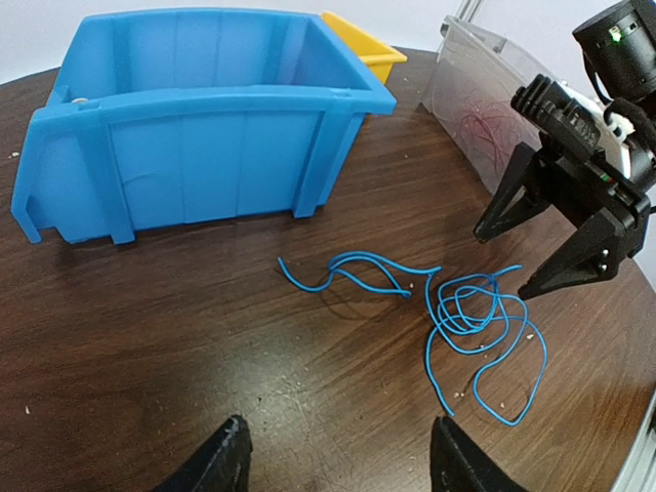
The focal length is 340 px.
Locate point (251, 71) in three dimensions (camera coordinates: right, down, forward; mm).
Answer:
(-78, -170, 280)

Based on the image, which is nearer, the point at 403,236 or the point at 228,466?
the point at 228,466

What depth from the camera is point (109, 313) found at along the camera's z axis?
0.183m

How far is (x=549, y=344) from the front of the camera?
0.271 m

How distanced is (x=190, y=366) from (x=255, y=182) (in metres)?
0.126

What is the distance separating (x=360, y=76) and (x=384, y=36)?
498 millimetres

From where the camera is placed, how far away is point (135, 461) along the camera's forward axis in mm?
143

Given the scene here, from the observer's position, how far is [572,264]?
177 mm

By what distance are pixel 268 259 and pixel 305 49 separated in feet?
0.612

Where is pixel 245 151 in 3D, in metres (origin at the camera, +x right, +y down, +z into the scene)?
(-0.055, -0.064, 0.197)

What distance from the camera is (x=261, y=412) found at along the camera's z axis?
0.595 ft

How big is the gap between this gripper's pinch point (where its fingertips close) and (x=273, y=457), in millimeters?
103

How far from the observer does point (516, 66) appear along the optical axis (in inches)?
16.30

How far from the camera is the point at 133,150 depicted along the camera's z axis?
16.0 centimetres

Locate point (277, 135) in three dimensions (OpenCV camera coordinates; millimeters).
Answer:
(-35, -72, 195)

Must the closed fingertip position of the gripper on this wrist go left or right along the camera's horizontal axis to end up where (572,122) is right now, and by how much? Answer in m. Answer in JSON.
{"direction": "right", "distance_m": 0.113}

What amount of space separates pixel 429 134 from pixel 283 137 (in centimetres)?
26.5

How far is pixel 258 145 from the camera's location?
0.647 ft

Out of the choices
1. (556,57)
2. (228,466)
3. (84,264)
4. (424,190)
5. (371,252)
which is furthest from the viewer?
(556,57)

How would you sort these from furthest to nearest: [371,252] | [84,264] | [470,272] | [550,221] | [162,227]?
[550,221], [470,272], [371,252], [162,227], [84,264]

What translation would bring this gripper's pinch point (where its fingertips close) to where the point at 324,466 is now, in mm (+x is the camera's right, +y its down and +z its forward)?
(-8, 68, 80)

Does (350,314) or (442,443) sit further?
(350,314)

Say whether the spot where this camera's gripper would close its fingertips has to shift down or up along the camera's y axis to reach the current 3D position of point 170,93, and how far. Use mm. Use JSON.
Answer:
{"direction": "up", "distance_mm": 132}

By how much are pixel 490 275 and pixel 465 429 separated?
0.145 m

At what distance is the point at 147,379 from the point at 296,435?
0.093 metres

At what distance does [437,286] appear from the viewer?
26.9 cm

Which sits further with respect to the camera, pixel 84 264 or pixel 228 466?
pixel 84 264
